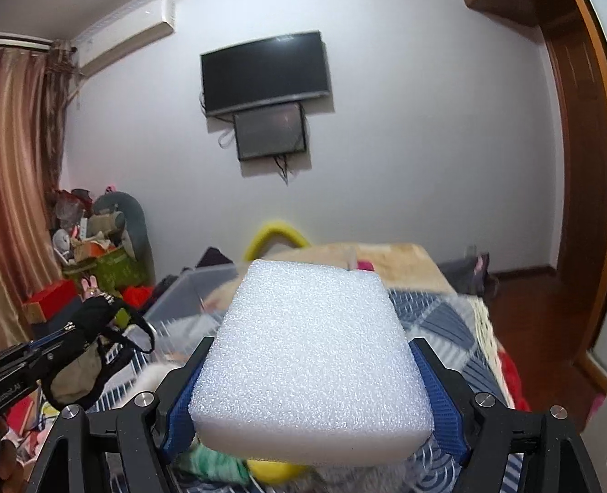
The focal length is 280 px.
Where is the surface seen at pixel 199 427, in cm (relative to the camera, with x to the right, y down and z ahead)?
(-3.4, 5.7, 7.2)

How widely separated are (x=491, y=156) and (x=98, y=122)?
275.1cm

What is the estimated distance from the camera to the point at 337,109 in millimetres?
1496

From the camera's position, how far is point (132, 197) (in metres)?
1.643

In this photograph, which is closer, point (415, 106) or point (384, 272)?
point (384, 272)

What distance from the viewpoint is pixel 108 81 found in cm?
145.4

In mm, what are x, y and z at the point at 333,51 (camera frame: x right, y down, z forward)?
(166, -1170, 1385)

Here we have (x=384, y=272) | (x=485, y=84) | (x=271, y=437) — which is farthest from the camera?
(x=485, y=84)

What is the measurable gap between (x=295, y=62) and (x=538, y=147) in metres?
1.740

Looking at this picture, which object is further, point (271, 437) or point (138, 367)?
point (138, 367)

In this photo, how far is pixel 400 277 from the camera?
80.2 cm

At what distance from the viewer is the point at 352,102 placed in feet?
4.848

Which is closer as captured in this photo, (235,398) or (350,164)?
(235,398)

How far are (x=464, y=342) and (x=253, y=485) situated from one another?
0.253 m

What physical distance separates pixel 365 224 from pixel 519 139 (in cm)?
128.8

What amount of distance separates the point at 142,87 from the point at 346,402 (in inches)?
84.03

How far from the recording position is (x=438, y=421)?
0.070 metres

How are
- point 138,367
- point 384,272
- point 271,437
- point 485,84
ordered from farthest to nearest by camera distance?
point 485,84, point 384,272, point 138,367, point 271,437

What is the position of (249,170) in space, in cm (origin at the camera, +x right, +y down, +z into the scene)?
(-32.1, -45.4, 162.9)

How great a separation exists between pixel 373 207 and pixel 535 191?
1.277 meters

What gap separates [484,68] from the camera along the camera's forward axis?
51.49 inches

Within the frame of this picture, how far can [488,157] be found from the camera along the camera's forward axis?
1491 mm

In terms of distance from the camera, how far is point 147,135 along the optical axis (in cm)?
157.7
